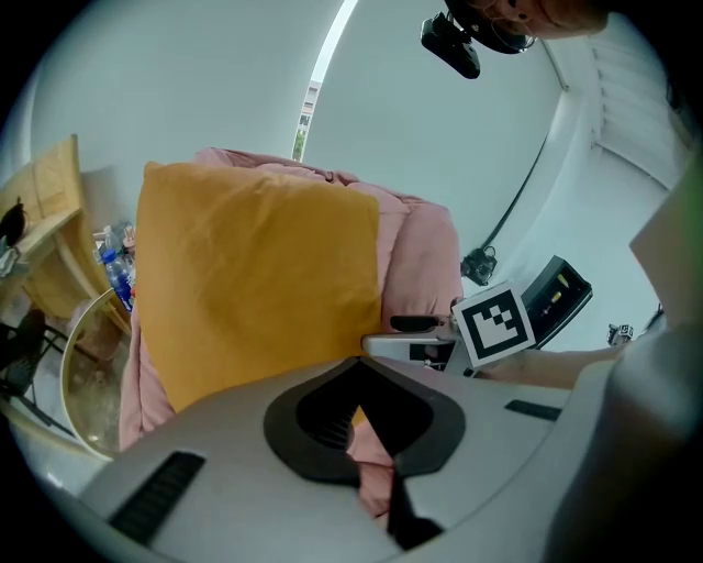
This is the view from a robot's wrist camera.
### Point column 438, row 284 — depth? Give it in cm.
About 34.3cm

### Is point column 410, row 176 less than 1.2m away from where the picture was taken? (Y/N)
Y

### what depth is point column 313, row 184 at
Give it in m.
About 0.218m

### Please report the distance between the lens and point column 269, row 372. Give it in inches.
About 6.4in

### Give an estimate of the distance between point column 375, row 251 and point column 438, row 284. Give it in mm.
About 176mm

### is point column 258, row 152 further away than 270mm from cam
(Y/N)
Y

